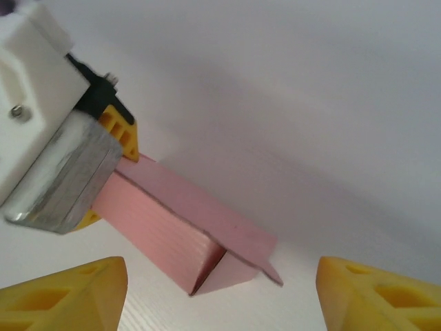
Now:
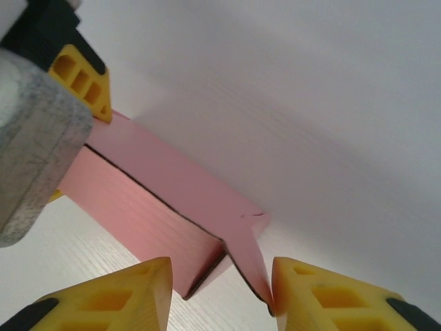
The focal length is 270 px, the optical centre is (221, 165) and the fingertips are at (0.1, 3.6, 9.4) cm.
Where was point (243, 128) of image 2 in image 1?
[253, 169]
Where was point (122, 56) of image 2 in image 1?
[148, 113]
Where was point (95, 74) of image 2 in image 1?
[126, 124]
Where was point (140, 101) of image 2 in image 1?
[163, 148]
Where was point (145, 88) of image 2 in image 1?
[167, 138]
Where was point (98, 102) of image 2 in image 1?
[128, 145]
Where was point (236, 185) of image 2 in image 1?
[248, 215]
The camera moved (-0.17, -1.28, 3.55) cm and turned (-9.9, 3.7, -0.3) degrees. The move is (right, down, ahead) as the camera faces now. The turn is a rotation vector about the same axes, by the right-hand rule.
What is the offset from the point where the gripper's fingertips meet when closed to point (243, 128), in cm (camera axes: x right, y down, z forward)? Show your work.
Match in image 1: (253, 169)
Lens distortion: small
Corrected for the turn = (253, 169) rotated by (9.9, -3.7, 0.3) degrees = (236, 122)
Shift in x = 236 - 243 = -7 px, too small to triangulate
Estimated depth ≈ 22.5 cm
Right of the camera = (x - centre x) × depth / focal length = (243 - 221) × 22.5 / 270 = 1.8 cm
Down from the camera = (y - centre y) × depth / focal length = (128 - 165) × 22.5 / 270 = -3.1 cm
From the fingertips = (right, down, depth) - fingertips = (1.8, -3.1, 22.5) - (0.1, 3.6, 9.4) = (1.7, -6.7, 13.1) cm
Between the fingers? no
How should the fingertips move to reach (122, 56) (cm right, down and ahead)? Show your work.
Match in image 1: (148, 113)
Lens distortion: small
Corrected for the turn = (148, 113) rotated by (9.9, -3.7, 0.3) degrees = (125, 60)
Shift in y = 60 - 56 = 4 px, too small to triangulate
Estimated depth ≈ 27.1 cm
Right of the camera = (x - centre x) × depth / focal length = (122 - 221) × 27.1 / 270 = -9.9 cm
Down from the camera = (y - centre y) × depth / focal length = (56 - 165) × 27.1 / 270 = -10.9 cm
From the fingertips = (right, down, depth) - fingertips = (-9.9, -10.9, 27.1) - (0.1, 3.6, 9.4) = (-10.0, -14.5, 17.7) cm
Between the fingers? no
